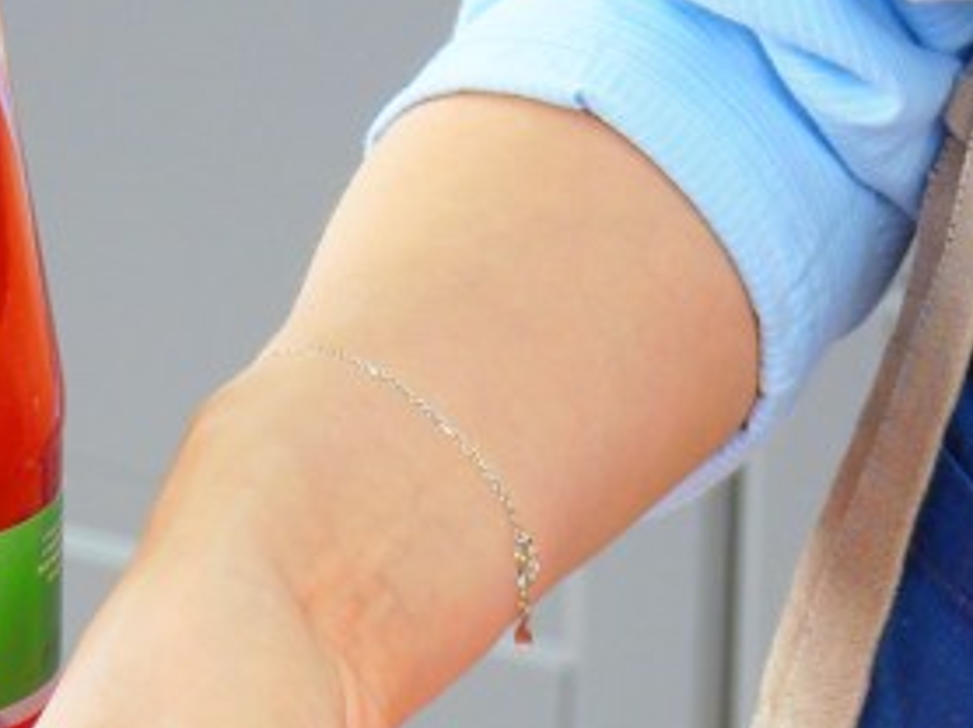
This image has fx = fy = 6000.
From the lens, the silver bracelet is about 117cm away.
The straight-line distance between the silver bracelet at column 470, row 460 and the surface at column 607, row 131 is 9cm.
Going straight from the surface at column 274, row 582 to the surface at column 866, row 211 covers 20cm.
